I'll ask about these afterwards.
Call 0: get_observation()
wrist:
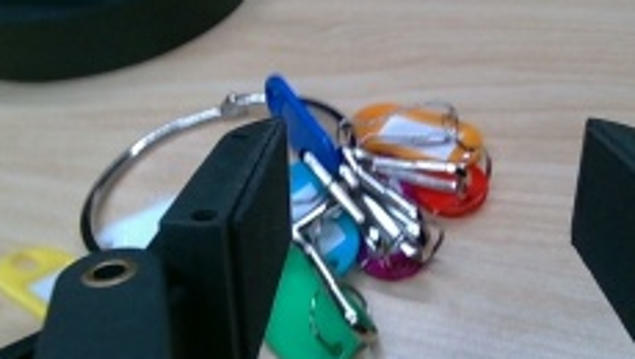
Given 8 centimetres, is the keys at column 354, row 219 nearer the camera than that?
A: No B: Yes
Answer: A: No
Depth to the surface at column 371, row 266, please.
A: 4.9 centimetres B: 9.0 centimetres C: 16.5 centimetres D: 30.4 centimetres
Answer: C: 16.5 centimetres
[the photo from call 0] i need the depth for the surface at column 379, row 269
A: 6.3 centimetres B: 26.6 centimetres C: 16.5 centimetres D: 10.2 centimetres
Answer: C: 16.5 centimetres
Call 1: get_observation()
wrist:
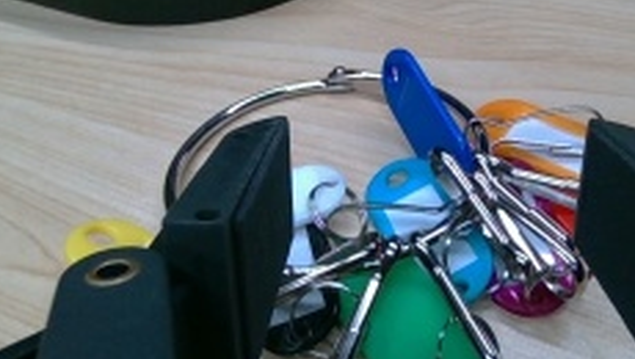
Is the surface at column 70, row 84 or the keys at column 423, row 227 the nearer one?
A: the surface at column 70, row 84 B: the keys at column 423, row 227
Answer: B: the keys at column 423, row 227
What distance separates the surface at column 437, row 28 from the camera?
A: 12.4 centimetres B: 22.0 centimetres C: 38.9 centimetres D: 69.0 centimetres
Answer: B: 22.0 centimetres
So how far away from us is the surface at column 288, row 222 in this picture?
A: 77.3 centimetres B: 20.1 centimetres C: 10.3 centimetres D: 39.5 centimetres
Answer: C: 10.3 centimetres
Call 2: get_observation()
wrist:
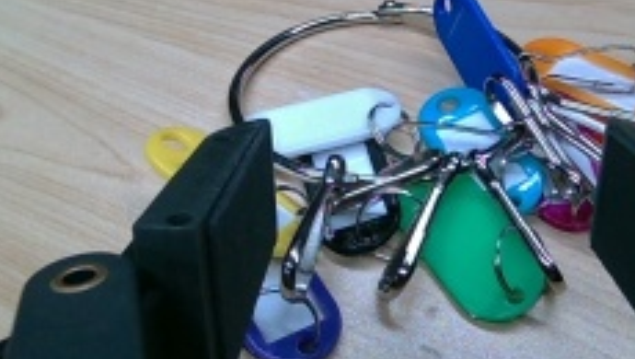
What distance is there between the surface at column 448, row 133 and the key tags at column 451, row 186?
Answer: 1.9 centimetres.
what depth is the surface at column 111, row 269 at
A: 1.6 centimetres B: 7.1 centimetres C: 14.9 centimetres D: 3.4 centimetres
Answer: B: 7.1 centimetres
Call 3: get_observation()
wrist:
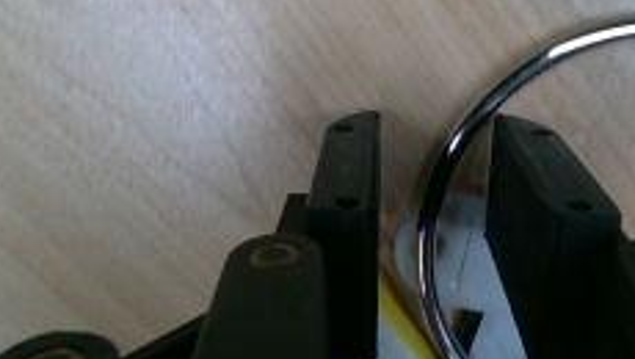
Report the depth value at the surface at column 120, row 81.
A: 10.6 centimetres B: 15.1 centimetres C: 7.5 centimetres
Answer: A: 10.6 centimetres
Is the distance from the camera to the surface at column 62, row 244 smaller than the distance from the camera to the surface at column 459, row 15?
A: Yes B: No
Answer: B: No
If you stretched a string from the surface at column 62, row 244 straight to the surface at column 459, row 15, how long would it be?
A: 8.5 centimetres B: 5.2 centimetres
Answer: A: 8.5 centimetres
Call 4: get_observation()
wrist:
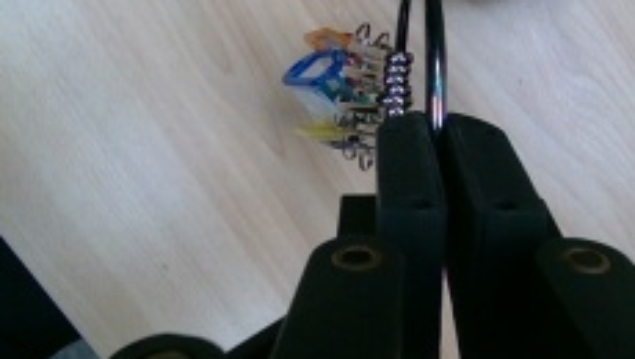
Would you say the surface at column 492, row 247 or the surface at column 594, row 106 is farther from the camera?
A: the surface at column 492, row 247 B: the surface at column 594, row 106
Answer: B: the surface at column 594, row 106
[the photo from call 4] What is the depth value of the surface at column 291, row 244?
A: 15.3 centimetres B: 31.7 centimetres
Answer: B: 31.7 centimetres
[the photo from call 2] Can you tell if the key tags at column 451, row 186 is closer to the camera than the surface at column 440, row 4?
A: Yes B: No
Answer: A: Yes
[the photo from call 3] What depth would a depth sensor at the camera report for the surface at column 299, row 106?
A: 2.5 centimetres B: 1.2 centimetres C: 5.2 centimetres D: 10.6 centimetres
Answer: D: 10.6 centimetres
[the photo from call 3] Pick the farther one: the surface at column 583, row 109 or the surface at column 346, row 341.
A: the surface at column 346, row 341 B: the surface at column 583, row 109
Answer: B: the surface at column 583, row 109
